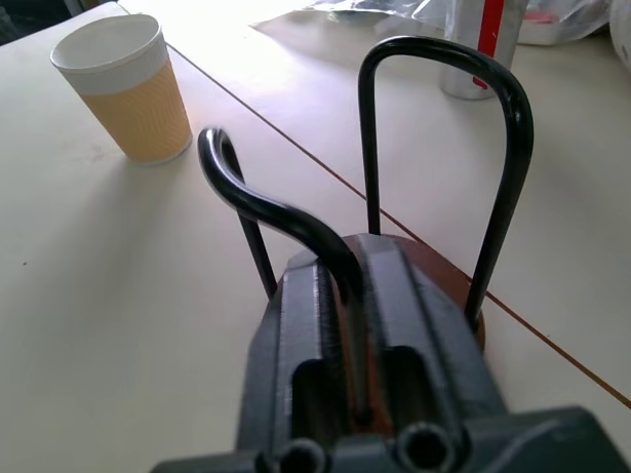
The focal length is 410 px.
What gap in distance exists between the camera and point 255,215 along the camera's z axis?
0.249 feet

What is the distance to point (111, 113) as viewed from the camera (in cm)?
28.0

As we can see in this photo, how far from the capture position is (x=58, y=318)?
0.228 m

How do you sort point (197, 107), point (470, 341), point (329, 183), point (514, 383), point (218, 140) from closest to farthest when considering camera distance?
point (470, 341) → point (218, 140) → point (514, 383) → point (329, 183) → point (197, 107)

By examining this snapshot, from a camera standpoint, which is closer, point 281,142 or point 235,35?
point 281,142

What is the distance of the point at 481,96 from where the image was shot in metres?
0.314

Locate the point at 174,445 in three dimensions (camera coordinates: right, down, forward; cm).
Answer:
(-6.3, 9.4, 17.8)

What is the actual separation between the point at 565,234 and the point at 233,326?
189 millimetres

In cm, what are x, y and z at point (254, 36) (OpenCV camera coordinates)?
(-6.7, -22.1, 44.2)

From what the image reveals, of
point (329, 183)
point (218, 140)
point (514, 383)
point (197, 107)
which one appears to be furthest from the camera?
point (197, 107)

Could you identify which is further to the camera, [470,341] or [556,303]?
[556,303]

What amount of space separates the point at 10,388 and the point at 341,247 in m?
0.214

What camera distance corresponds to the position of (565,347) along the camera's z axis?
0.185 m

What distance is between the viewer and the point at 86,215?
0.285 metres

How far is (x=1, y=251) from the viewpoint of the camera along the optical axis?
0.874ft

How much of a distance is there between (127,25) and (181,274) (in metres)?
0.191

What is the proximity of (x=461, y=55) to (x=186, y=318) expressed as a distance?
185mm

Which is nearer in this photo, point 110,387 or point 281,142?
point 110,387

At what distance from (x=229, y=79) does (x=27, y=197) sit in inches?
7.94

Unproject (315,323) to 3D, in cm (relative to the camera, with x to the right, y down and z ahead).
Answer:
(0.0, 1.5, 6.9)

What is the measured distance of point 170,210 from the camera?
0.923 feet

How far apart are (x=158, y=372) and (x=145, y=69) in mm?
197

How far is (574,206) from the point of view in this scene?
23.7cm
